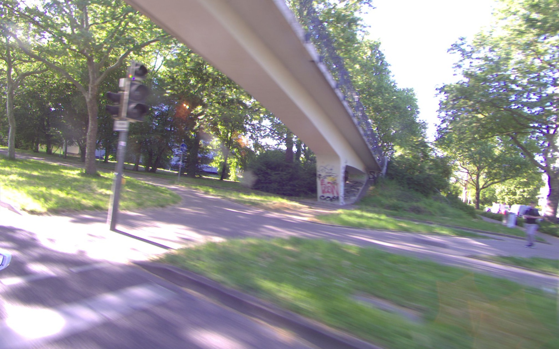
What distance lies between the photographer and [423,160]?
85.6ft

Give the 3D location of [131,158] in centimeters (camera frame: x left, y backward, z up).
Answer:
(1464, -2820, 227)

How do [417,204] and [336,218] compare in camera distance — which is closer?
[336,218]

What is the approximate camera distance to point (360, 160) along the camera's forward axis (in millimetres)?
23169

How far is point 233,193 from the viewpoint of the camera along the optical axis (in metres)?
18.7

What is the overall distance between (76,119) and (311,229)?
36.2 m

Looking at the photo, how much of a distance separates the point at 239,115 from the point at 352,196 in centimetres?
1144

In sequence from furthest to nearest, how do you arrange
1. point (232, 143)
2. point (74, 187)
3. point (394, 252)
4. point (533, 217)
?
point (232, 143), point (533, 217), point (74, 187), point (394, 252)

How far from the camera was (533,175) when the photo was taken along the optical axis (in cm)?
4708

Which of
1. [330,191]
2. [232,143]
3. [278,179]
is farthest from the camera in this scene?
[232,143]

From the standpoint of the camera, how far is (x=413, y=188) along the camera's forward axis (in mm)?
24468

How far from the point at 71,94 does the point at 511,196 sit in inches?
3742

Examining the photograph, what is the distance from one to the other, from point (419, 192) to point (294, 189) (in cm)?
1127

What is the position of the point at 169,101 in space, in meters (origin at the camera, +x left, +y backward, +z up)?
(11.34, -29.17, 7.92)

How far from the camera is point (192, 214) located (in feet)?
30.6

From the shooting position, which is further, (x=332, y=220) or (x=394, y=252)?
(x=332, y=220)

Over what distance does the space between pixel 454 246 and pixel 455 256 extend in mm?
1999

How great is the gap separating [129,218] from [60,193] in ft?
11.9

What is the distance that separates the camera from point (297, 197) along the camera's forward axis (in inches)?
786

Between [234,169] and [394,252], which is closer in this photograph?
[394,252]

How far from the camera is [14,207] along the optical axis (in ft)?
22.6

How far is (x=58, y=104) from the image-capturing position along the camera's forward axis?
3213 cm

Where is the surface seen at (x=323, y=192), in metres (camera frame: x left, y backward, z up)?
(-2.84, -19.25, -0.64)
